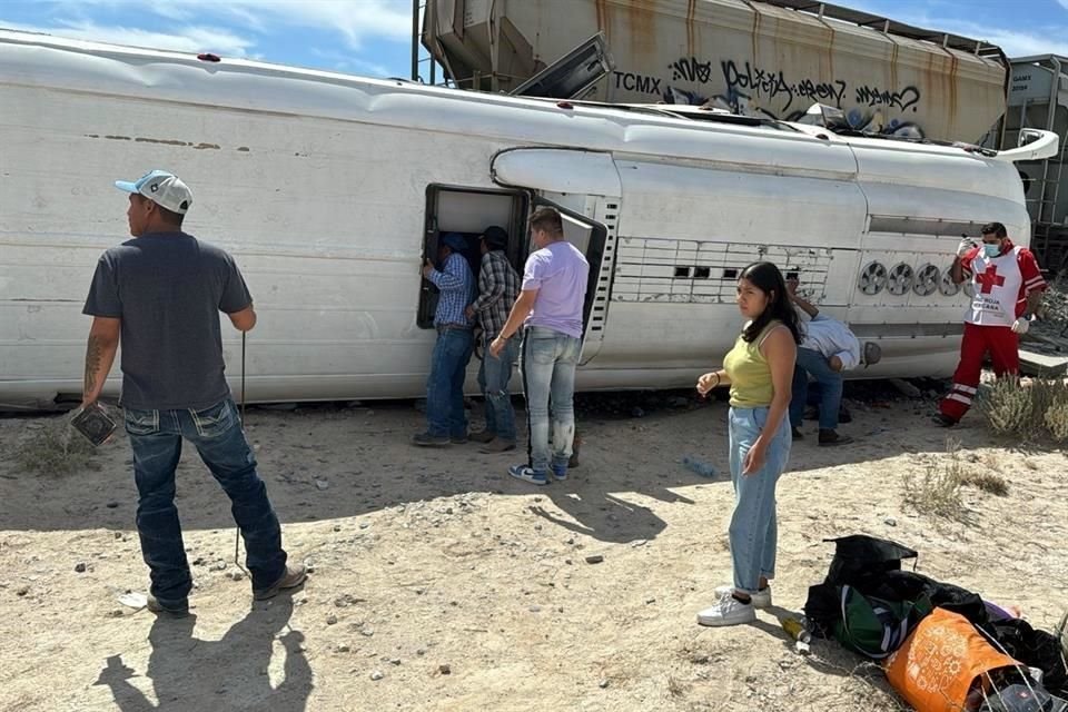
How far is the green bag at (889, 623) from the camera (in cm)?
335.5
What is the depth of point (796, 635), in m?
3.605
